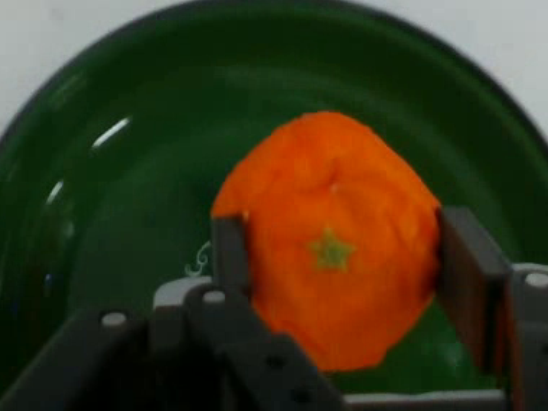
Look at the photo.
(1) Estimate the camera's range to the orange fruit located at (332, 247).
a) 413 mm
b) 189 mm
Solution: b
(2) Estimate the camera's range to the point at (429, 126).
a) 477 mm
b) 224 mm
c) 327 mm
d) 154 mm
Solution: c
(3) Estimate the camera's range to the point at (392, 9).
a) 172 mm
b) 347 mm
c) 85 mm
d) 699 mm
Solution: b
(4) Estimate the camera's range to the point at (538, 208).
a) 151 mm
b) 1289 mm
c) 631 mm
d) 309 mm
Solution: d
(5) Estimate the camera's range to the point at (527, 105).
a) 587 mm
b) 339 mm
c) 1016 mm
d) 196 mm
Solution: b
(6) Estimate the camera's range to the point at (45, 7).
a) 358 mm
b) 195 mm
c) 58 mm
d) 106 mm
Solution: a
